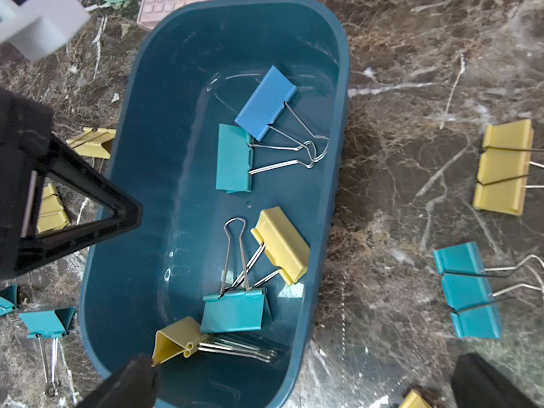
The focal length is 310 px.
1. The blue clip at (276, 90) stays put; if you carried the yellow binder clip at (505, 160) there, would you move it right or left across the image?
left
2. Would a 3 in forward shift leave the gripper's fingertips beyond the yellow binder clip at (505, 160)?
no
3. Toward the blue clip at (276, 90), does the yellow binder clip at (505, 160) need to move up or down in the image?
up
